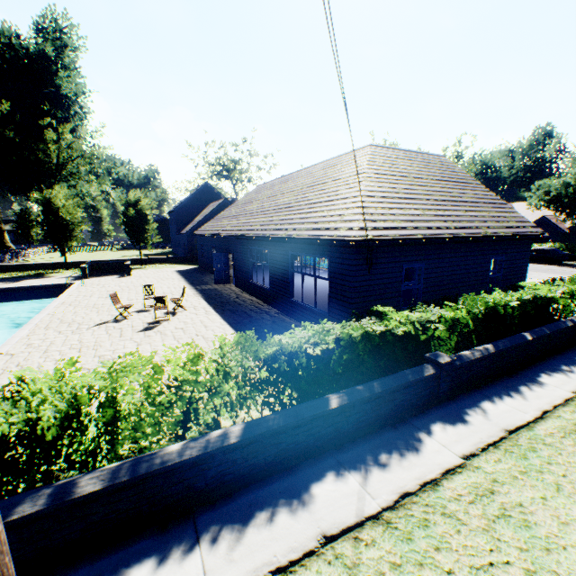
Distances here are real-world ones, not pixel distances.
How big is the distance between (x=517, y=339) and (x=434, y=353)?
3140 millimetres

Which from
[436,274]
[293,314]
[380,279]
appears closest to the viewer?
[380,279]

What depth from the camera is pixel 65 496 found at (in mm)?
3281

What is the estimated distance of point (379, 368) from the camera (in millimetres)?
6039

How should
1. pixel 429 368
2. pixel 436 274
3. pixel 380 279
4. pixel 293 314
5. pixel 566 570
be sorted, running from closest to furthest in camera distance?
pixel 566 570, pixel 429 368, pixel 380 279, pixel 436 274, pixel 293 314

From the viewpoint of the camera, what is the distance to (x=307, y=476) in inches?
171

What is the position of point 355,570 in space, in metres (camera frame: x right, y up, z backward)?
(0.73, -3.07, -3.14)

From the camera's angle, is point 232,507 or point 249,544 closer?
point 249,544

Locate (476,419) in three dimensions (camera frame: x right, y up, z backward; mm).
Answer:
(3654, -2556, -5582)

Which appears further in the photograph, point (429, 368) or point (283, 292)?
point (283, 292)

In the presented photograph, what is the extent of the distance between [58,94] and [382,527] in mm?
60435

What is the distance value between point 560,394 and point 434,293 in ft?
15.2

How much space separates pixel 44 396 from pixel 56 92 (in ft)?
181

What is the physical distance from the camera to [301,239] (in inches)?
422

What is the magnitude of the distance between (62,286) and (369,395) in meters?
24.4

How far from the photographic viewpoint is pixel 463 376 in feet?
21.9

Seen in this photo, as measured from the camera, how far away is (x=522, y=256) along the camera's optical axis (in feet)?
42.1

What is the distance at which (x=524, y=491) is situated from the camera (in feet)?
13.3

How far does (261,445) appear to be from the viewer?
4387 mm

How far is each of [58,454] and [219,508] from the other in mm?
2186

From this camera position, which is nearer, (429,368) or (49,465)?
(49,465)

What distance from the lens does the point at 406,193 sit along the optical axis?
1134 centimetres

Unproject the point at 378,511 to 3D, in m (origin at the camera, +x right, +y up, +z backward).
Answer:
(1.19, -2.94, -3.79)
